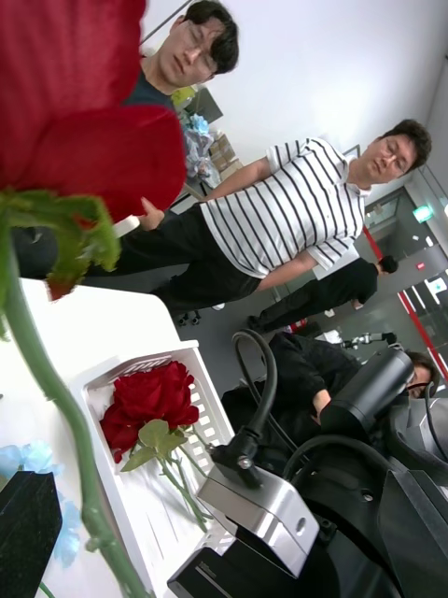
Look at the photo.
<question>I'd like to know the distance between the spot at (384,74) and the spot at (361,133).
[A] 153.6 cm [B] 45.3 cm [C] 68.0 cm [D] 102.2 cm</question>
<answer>[C]</answer>
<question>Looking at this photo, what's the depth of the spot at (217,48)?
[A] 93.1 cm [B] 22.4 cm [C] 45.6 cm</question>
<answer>[A]</answer>
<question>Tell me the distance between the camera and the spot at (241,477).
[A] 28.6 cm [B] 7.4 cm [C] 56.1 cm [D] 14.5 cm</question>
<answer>[D]</answer>
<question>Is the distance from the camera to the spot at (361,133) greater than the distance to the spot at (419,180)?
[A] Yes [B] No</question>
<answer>[B]</answer>
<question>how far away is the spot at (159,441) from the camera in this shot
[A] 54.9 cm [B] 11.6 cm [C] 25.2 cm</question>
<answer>[A]</answer>
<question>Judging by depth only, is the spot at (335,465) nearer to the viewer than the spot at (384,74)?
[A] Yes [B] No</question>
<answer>[A]</answer>
